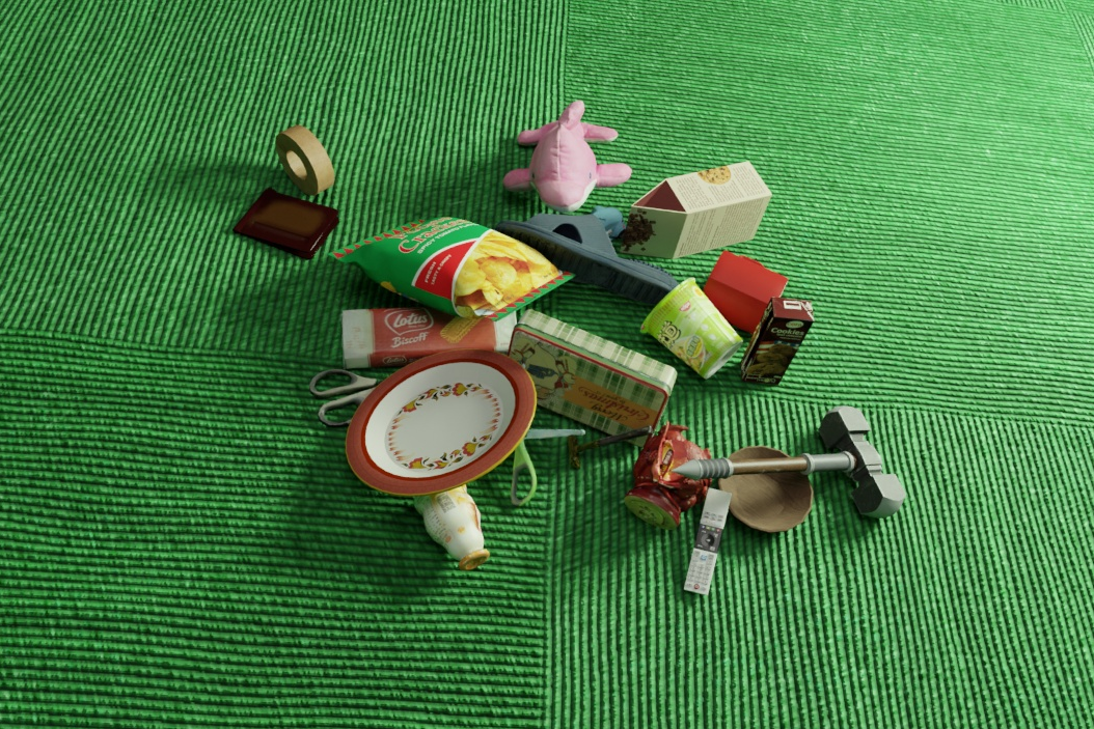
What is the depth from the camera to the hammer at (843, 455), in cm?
112.0
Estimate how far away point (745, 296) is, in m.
1.27
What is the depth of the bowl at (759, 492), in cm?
116.1
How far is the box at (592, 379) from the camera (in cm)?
116.5
